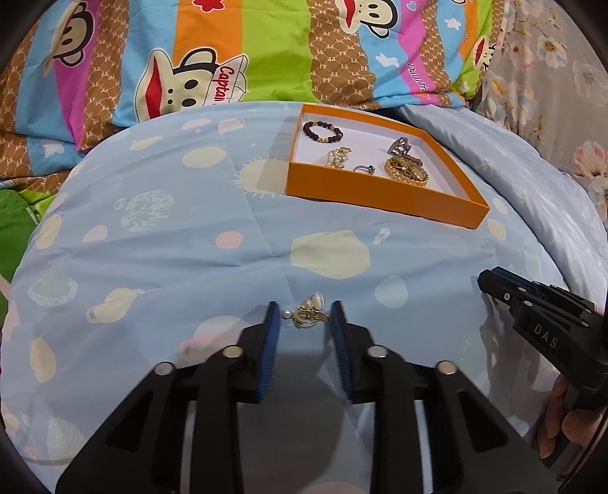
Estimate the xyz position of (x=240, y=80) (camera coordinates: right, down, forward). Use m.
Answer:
(-0.120, -0.315, 0.349)

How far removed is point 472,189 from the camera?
0.690 feet

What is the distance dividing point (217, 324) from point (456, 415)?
117mm

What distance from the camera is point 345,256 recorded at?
15.8cm

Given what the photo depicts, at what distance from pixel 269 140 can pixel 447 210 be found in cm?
21.6

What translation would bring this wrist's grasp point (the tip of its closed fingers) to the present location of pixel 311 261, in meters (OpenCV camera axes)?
(0.006, -0.025, 0.022)

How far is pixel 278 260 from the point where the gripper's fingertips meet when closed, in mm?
36

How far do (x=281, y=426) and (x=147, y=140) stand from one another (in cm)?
34.9

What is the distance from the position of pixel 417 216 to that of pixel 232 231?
163 millimetres

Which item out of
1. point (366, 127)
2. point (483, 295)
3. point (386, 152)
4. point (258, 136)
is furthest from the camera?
point (366, 127)

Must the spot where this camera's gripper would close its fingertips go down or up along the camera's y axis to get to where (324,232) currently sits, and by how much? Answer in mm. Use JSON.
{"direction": "up", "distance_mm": 45}

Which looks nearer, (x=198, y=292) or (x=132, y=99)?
(x=198, y=292)

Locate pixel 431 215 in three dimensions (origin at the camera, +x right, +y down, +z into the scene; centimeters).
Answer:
(12.2, -3.0, 19.7)

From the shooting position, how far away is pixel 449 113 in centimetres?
45.6

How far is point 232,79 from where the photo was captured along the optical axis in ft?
1.119

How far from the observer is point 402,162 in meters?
0.248

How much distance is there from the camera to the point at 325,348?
0.381ft

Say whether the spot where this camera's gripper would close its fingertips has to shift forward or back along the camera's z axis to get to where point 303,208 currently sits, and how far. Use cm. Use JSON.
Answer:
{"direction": "forward", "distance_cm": 5.4}

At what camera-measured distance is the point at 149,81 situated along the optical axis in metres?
0.264

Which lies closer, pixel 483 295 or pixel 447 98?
pixel 483 295

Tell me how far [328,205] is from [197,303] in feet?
0.414

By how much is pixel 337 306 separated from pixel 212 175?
0.166 metres

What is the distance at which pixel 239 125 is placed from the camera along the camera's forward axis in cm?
28.5

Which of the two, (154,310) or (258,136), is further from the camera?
(258,136)

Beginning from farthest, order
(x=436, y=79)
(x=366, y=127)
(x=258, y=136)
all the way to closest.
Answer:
(x=436, y=79)
(x=366, y=127)
(x=258, y=136)

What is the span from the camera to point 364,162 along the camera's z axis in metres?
0.259

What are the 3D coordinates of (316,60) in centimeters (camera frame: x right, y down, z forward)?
(2.8, -39.5, 37.7)
